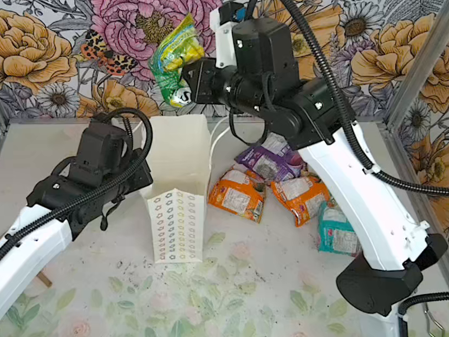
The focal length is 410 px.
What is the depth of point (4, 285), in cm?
45.5
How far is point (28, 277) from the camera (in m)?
0.494
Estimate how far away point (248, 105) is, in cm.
54.8
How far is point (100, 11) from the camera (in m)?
1.007
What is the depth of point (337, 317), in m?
0.871
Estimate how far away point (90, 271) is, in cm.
94.3
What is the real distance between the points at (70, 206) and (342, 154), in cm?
33.8
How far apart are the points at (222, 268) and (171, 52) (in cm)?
52.4
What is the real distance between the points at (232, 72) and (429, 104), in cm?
79.6
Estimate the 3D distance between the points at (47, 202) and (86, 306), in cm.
43.5
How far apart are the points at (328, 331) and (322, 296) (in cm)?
7.4
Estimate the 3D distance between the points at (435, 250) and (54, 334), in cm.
71.5
